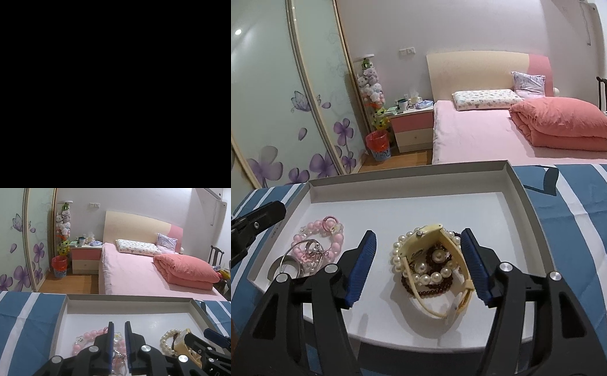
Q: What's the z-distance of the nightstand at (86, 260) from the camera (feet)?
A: Around 5.9 feet
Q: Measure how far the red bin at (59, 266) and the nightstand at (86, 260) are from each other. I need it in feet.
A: Around 1.4 feet
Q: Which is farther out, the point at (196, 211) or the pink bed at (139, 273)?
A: The point at (196, 211)
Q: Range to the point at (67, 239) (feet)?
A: Around 5.9 feet
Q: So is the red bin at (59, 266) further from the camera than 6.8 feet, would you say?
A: No
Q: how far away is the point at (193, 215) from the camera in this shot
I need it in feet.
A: Around 6.0 feet
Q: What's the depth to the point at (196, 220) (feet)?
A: Around 6.2 feet
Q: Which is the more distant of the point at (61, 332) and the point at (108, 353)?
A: The point at (61, 332)
